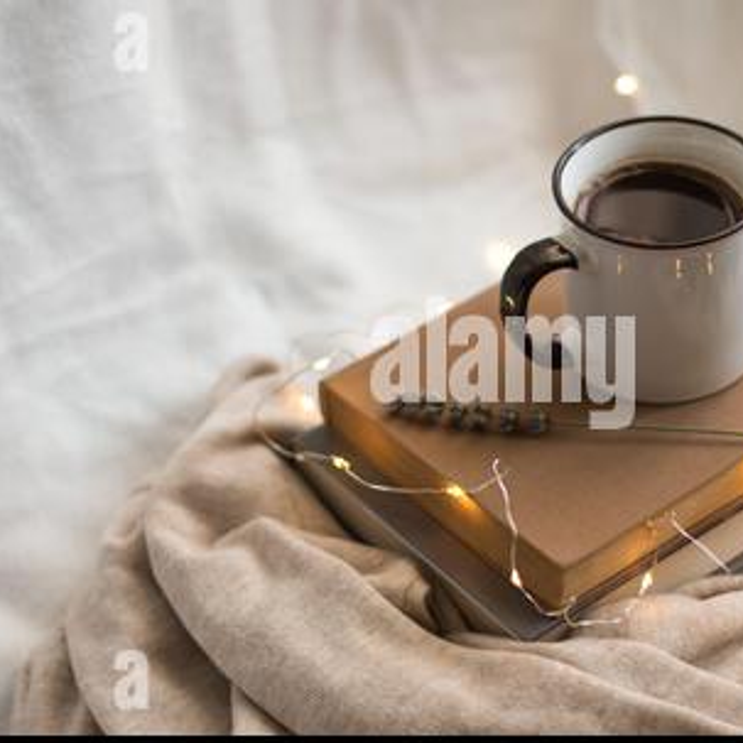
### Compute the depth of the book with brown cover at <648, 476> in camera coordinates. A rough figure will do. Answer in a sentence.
I'd say 0.97 metres.

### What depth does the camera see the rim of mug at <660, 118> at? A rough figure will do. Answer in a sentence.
It's roughly 0.99 metres from the lens.

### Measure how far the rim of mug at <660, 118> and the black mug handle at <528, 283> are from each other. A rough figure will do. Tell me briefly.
Looks like 0.08 metres.

